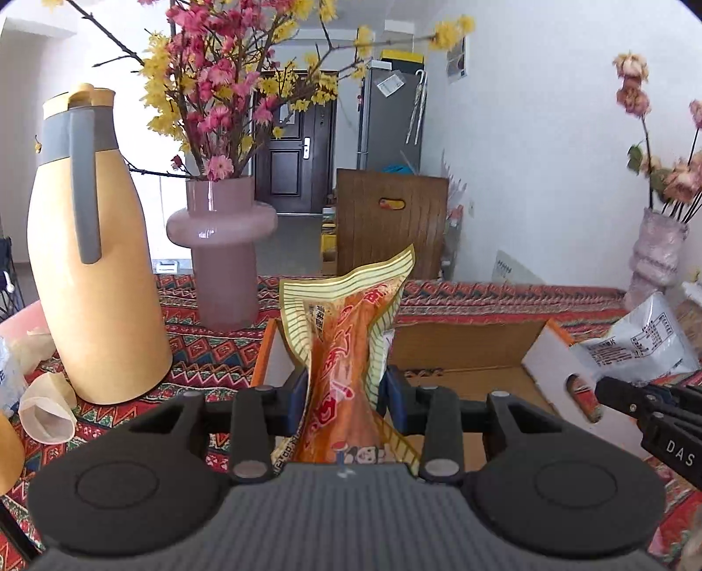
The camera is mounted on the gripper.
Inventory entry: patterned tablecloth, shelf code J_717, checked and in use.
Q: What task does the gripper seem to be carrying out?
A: Picking up a packaged snack
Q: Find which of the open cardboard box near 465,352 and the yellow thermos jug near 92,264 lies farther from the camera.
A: open cardboard box
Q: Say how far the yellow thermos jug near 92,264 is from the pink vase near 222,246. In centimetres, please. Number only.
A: 17.6
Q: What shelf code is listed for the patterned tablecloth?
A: The listed shelf code is J_717.
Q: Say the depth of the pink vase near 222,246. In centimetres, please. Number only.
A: 37.5
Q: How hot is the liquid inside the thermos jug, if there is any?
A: Can't tell from the photo
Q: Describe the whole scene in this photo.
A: A black gripper holds an orange and yellow plastic-wrapped packet above an open cardboard box on a table with a patterned red cloth. A pale yellow thermos jug and vases of flowers stand around it. Behind the table are a wooden chair back, a dark door and a grey refrigerator.
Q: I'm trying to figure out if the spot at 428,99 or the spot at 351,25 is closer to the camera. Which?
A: spot at 428,99
